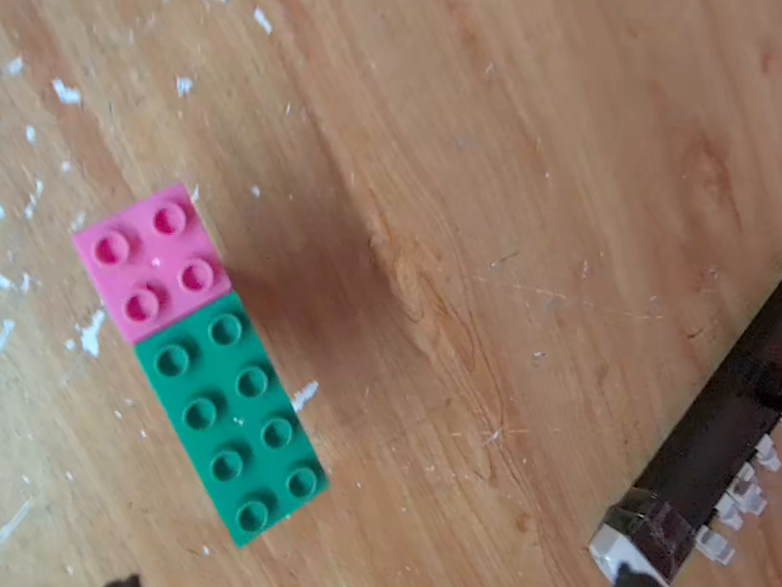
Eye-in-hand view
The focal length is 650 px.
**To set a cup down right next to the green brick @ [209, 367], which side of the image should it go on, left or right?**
Left

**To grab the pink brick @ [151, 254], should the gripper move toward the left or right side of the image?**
Left

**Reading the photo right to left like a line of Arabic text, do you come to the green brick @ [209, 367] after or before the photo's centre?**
After

